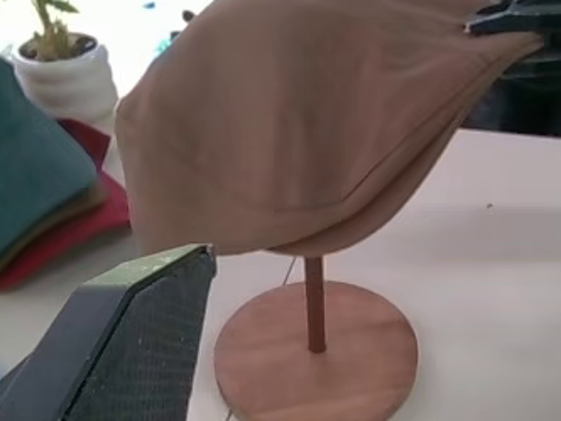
Input: Camera-wise, the hat stand near <316, 357> or the cap near <306, 97>, which is closer?
Output: The cap.
Input: Camera-wise, the point at <2, 345> or the point at <193, 124>, which is closer?
Output: The point at <193, 124>.
Input: Camera-wise, the point at <61, 17> or the point at <418, 124>, which is closer?
Output: The point at <418, 124>.
